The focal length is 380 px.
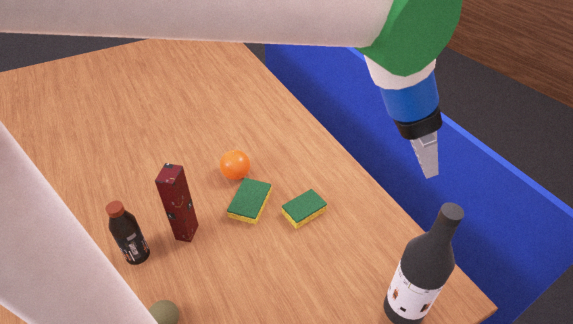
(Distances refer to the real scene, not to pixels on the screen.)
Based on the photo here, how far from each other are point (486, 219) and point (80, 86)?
126.9 cm

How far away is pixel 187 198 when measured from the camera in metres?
0.78

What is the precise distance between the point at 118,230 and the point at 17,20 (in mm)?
607

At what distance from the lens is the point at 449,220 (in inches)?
20.11

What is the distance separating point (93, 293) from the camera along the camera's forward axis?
0.29 m

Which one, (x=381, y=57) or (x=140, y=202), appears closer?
(x=381, y=57)

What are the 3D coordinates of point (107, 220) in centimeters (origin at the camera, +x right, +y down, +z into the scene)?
(-40.8, 13.3, 87.3)

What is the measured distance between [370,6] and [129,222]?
23.64 inches

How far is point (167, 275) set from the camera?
2.548 feet

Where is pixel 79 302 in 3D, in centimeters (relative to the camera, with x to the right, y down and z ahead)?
(-15.1, 10.2, 27.8)

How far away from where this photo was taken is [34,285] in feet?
0.80

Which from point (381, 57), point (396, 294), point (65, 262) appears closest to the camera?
point (65, 262)

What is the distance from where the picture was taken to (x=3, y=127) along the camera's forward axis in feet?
0.69

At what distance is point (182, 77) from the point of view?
1295mm

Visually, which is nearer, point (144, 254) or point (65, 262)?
point (65, 262)

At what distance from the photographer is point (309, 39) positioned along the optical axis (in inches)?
11.42

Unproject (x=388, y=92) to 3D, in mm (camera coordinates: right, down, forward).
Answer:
(112, -76, 418)

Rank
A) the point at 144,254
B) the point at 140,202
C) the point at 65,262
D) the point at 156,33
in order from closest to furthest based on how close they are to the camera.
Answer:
the point at 156,33 → the point at 65,262 → the point at 144,254 → the point at 140,202

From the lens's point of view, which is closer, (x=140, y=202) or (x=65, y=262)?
(x=65, y=262)

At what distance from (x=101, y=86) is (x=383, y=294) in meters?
1.07

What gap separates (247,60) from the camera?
1376 millimetres

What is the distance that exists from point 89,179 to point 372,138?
841mm

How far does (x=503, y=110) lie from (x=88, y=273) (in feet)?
8.87
